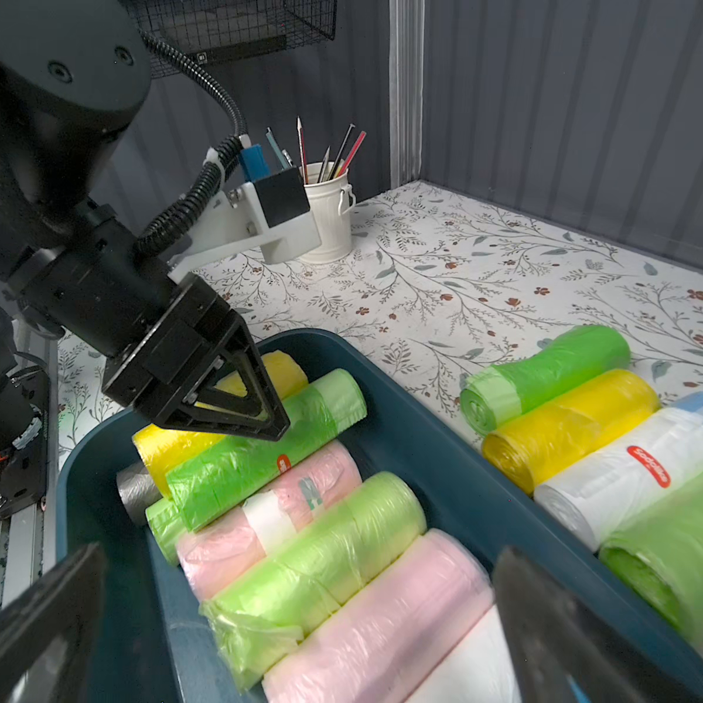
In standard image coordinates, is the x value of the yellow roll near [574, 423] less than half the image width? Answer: no
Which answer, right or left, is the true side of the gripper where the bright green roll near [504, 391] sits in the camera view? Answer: right
